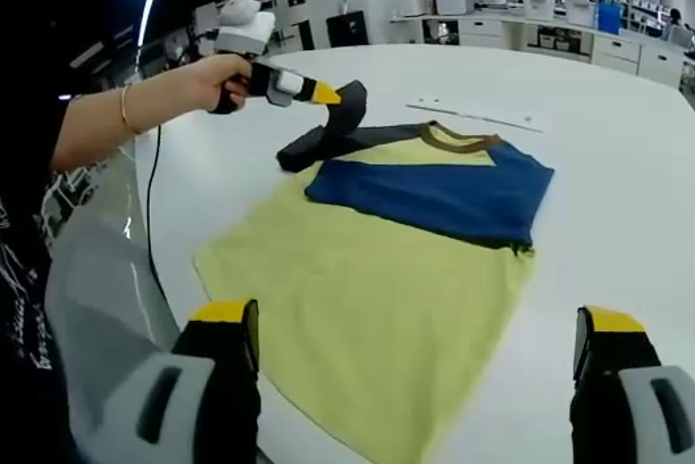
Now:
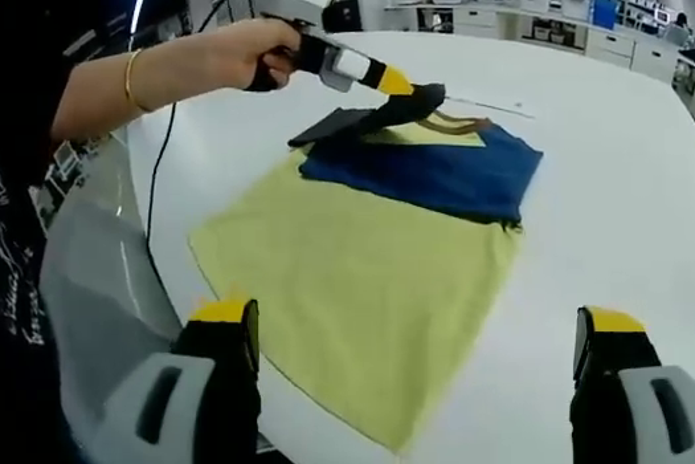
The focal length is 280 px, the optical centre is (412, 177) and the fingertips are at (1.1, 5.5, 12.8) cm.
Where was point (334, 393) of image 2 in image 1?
[339, 418]
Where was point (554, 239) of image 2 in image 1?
[566, 261]
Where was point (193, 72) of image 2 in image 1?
[175, 98]
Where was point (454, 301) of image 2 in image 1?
[464, 327]
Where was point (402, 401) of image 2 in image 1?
[410, 427]
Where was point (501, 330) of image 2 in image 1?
[512, 356]
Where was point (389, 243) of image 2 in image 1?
[397, 269]
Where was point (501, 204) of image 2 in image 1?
[511, 227]
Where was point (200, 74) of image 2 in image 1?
[180, 100]
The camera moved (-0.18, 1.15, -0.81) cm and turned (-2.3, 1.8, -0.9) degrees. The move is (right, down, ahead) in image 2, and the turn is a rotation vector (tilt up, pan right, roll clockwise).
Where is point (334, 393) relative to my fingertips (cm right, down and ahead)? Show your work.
Match in image 1: (339, 418)
Lens distortion: too large to triangulate
Depth ≈ 16.1 cm
Right of the camera ≈ -6.0 cm
Down from the camera ≈ 16.4 cm
From the fingertips = (right, down, depth) − fingertips = (-6.0, 16.4, 16.1) − (1.1, 5.5, 12.8) = (-7.1, 10.9, 3.3) cm
Would the fingertips close on that exact spot? no
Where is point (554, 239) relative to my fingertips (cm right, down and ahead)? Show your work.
Match in image 1: (566, 261)
Lens distortion: too large to triangulate
Depth ≈ 25.9 cm
Right of the camera ≈ 14.7 cm
Down from the camera ≈ 6.4 cm
From the fingertips = (right, down, depth) − fingertips = (14.7, 6.4, 25.9) − (1.1, 5.5, 12.8) = (13.6, 0.9, 13.1) cm
Would the fingertips close on that exact spot? no
